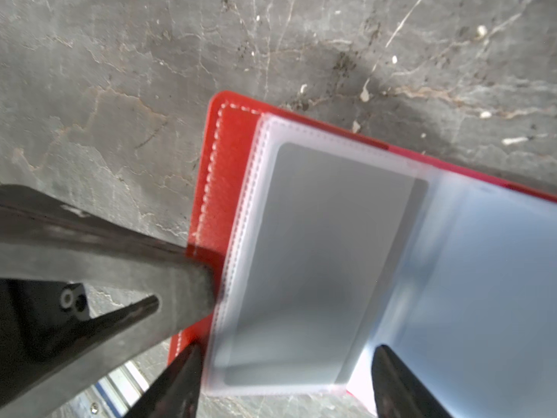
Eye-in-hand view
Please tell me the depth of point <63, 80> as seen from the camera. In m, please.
~0.224m
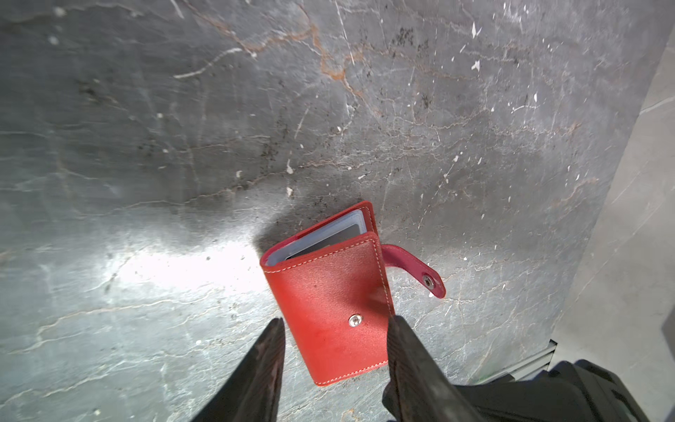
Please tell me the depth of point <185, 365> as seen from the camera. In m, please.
~0.139m
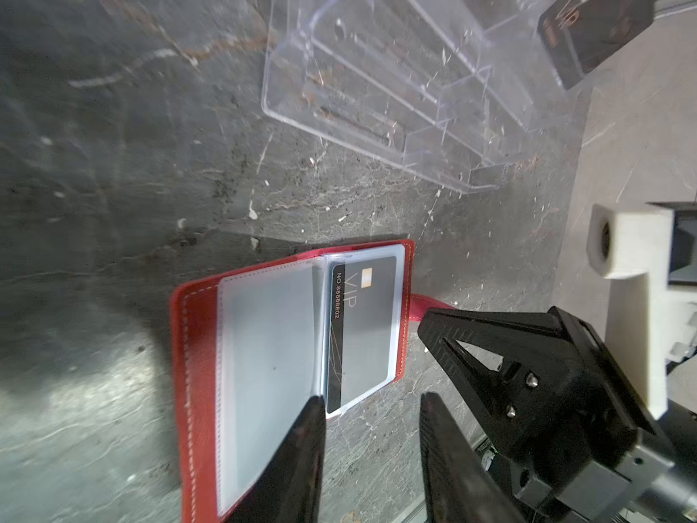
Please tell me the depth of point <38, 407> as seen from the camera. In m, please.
~0.106m
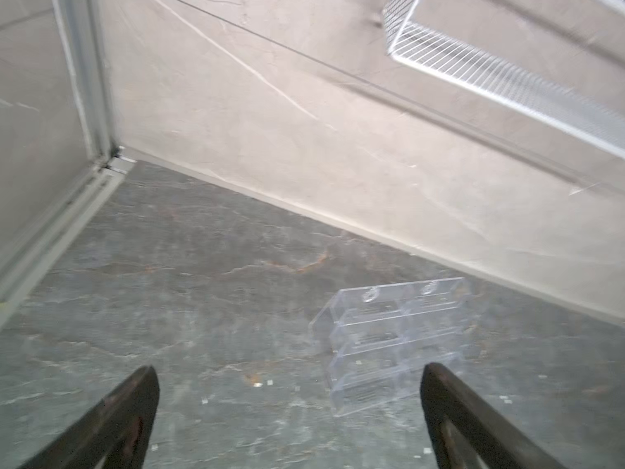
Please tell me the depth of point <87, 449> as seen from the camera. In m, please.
~0.059m
